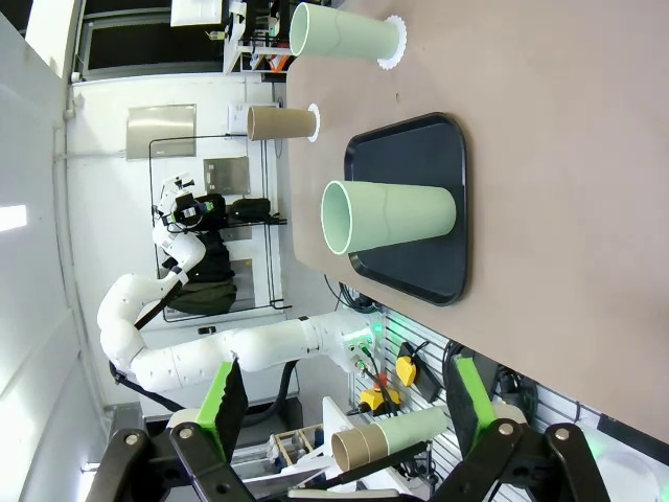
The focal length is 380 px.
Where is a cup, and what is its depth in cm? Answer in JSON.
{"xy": [366, 214], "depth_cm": 41.0}
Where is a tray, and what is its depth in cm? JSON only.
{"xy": [419, 151], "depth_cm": 53.0}
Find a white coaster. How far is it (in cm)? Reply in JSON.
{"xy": [389, 63], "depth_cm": 56.1}
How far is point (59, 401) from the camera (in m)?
2.788
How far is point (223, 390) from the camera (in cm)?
12.7
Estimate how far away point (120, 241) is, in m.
3.749
